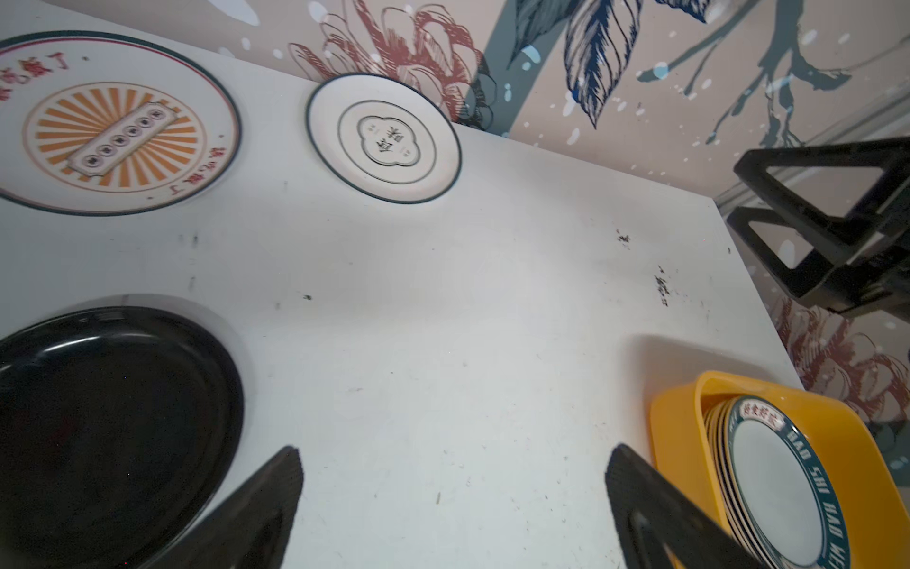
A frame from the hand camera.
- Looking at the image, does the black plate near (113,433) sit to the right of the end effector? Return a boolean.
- false
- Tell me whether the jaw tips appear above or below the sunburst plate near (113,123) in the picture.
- below
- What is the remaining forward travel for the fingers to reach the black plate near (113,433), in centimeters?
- 7.5 centimeters
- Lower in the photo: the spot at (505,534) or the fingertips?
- the spot at (505,534)
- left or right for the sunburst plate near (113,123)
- left
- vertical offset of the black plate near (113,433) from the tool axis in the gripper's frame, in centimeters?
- down 7.9 centimeters
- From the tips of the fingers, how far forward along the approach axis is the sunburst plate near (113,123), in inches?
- 9.4 inches
